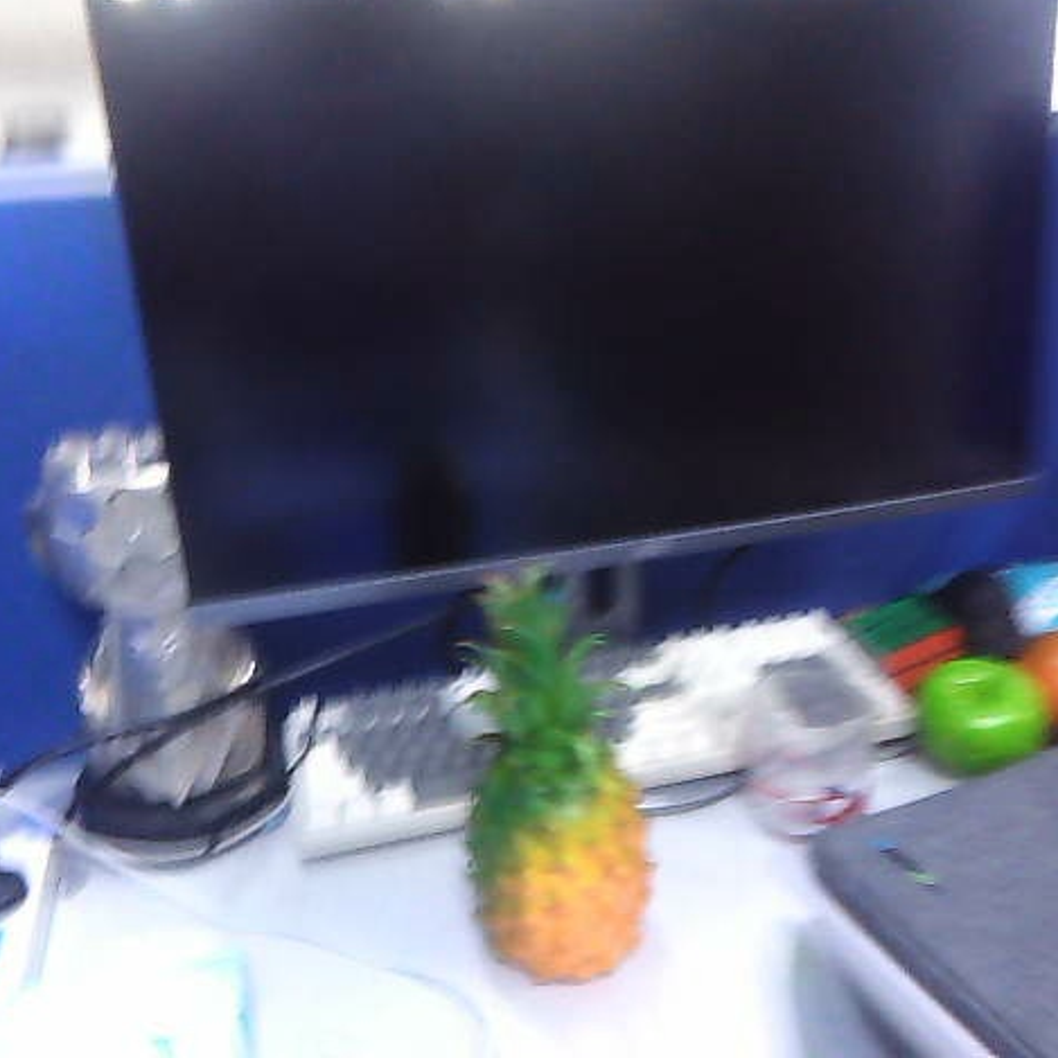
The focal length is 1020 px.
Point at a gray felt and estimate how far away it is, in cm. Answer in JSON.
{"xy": [1041, 932], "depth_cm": 54.0}
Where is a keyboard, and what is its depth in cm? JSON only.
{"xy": [389, 774], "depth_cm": 69.8}
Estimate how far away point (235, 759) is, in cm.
70.8
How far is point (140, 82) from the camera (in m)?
0.530
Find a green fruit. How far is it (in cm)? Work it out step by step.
Pixel: (980, 709)
Endpoints: (984, 659), (984, 770)
Span in the image = 770 − 659 = 111 px
True span ≈ 7.5 cm
Depth = focal length × true span / span in the image = 1020 × 7.5 / 111 = 68.9 cm
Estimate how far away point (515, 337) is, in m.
0.622
